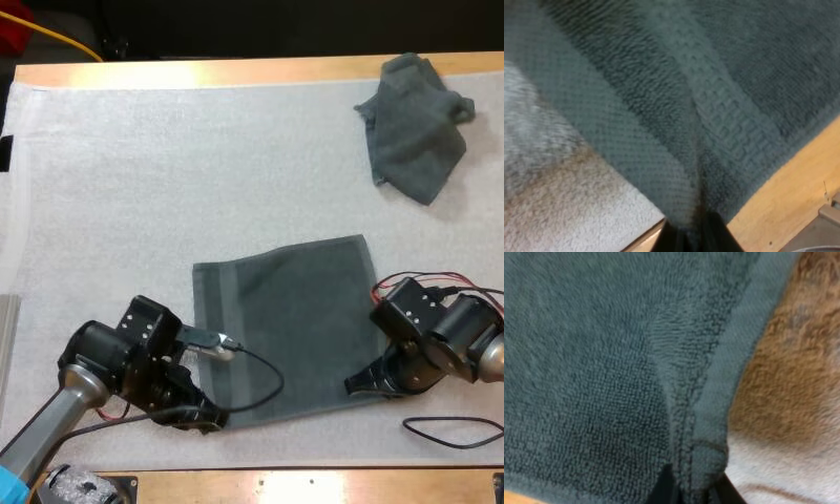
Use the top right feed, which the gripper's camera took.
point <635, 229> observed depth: 19.1 cm.
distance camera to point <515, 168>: 14.3 cm.
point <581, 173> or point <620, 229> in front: Point <581, 173>.
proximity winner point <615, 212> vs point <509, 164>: Point <509, 164>.
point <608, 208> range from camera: 17.7 cm.
